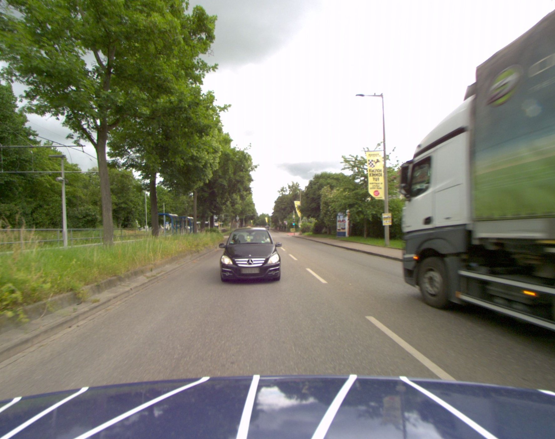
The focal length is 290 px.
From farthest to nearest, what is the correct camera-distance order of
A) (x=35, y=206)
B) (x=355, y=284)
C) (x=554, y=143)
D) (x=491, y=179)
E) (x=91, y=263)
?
(x=35, y=206) → (x=355, y=284) → (x=91, y=263) → (x=491, y=179) → (x=554, y=143)

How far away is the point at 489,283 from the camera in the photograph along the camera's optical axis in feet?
14.3

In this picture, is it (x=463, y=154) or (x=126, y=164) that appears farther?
(x=126, y=164)

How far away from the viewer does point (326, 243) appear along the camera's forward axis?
2917 centimetres

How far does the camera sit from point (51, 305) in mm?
4799

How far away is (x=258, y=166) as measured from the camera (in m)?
29.4

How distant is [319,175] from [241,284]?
4000 centimetres

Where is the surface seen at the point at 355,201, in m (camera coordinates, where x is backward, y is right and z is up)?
(-28.54, 7.41, 1.66)

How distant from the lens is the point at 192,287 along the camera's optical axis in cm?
818

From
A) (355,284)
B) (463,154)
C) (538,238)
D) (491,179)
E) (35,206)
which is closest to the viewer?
(538,238)

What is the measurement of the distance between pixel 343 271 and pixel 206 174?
9622mm

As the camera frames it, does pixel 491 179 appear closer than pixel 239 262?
Yes

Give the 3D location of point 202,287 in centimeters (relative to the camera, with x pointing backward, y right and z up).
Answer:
(-813, -223, -198)

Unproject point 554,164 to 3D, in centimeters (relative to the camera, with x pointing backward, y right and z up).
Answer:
(-338, 298, 59)

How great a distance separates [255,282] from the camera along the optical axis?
8.67 metres

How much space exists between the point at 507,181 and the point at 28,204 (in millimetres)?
37248

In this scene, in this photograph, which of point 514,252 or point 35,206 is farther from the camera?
point 35,206

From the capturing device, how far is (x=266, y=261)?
8289mm

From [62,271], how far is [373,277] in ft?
28.9

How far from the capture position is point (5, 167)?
21.9 metres

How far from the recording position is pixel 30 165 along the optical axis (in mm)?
23254

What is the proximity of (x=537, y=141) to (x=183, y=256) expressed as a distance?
41.6 feet

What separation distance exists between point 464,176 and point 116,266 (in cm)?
823
